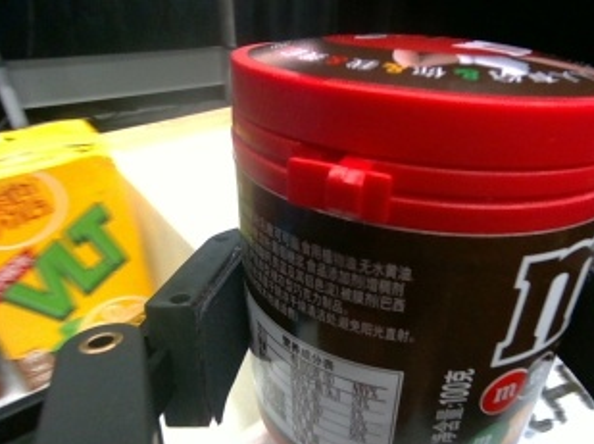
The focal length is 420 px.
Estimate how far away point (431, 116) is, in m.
0.044
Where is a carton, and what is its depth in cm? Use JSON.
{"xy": [39, 239], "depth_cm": 16.5}
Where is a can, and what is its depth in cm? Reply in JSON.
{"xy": [410, 279], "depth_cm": 5.3}
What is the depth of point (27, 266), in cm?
16.6
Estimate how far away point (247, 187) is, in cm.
6.1
